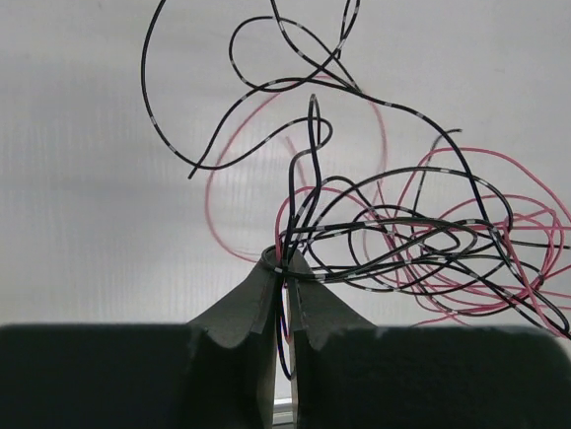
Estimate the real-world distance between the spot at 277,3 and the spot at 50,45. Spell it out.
One hundred thirty-six millimetres
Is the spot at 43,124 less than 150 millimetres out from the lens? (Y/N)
N
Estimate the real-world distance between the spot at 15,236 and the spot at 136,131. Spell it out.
Ninety-three millimetres
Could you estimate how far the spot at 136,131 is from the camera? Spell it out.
Two hundred thirty-four millimetres
